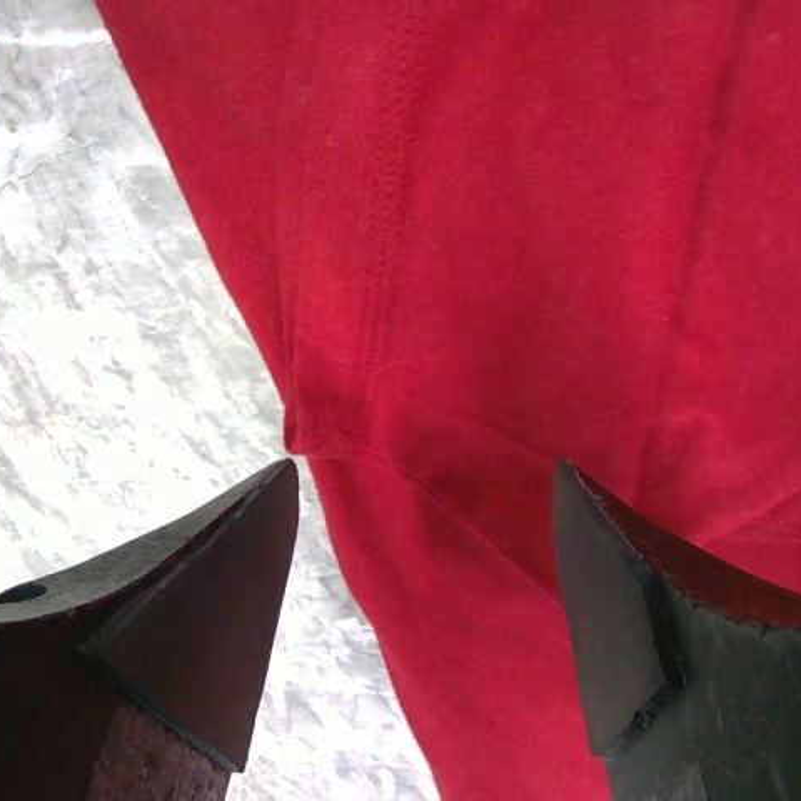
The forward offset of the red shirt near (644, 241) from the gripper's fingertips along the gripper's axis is 4 cm.
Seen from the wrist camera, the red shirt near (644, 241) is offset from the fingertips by 5 cm to the right.
